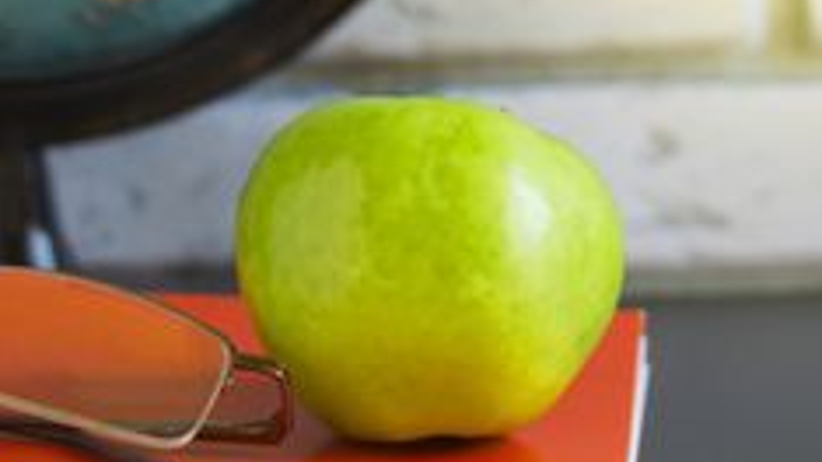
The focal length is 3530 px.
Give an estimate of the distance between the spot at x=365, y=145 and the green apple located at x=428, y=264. 23 mm
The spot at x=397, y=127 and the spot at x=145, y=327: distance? 57 mm
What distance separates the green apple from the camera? 556 mm
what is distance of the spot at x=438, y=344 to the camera 556 mm
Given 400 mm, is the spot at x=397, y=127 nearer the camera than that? No
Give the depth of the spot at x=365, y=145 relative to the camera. 565 mm
